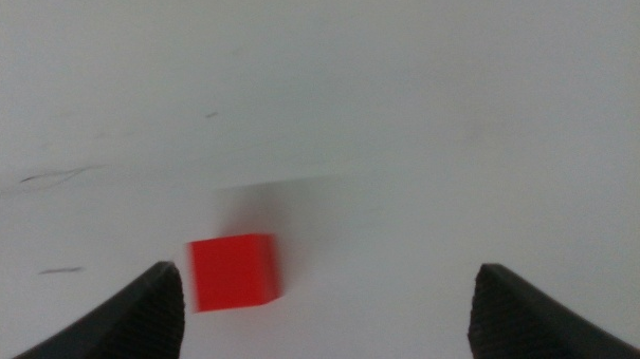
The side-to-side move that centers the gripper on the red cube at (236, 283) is 50 mm left.
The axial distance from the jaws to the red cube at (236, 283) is 177 mm.
